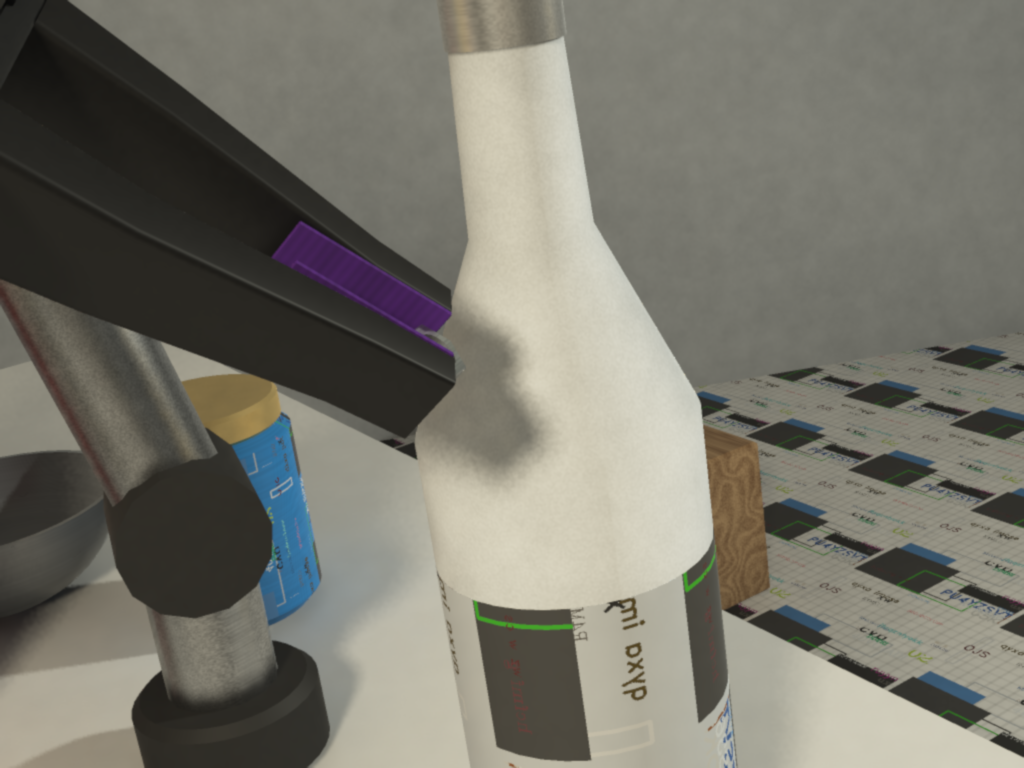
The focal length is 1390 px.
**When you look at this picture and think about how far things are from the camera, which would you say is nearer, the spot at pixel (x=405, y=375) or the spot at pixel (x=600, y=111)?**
Of the spot at pixel (x=405, y=375) and the spot at pixel (x=600, y=111), the lower depth value goes to the spot at pixel (x=405, y=375).

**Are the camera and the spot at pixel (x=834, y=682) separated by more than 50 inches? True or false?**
False.

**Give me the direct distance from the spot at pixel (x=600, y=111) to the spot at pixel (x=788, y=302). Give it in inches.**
The direct distance between the spot at pixel (x=600, y=111) and the spot at pixel (x=788, y=302) works out to 25.3 inches.

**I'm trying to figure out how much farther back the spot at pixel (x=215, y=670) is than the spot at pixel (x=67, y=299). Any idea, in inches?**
The distance from the camera to the spot at pixel (x=215, y=670) minus the distance to the spot at pixel (x=67, y=299) comes out to 12.1 inches.

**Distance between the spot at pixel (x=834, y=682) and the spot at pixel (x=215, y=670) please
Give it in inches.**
The direct distance between the spot at pixel (x=834, y=682) and the spot at pixel (x=215, y=670) works out to 9.8 inches.

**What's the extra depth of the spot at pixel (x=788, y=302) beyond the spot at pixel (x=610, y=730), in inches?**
The spot at pixel (x=788, y=302) is more remote from the camera than the spot at pixel (x=610, y=730) by 114.6 inches.

